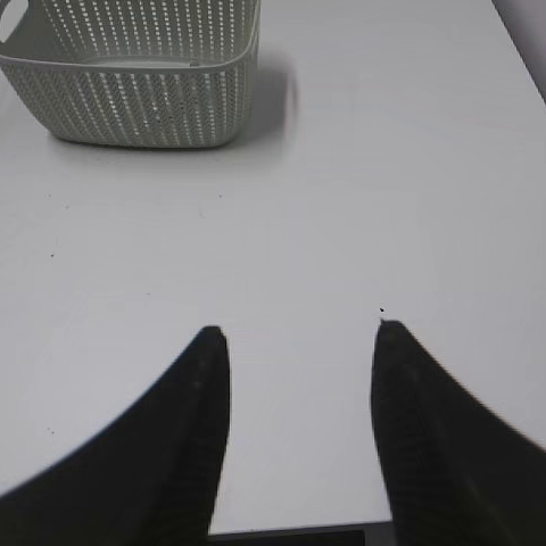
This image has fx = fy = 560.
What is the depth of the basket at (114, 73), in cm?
42.3
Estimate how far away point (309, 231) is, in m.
0.430
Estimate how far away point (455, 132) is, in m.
0.501
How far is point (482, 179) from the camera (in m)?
0.465
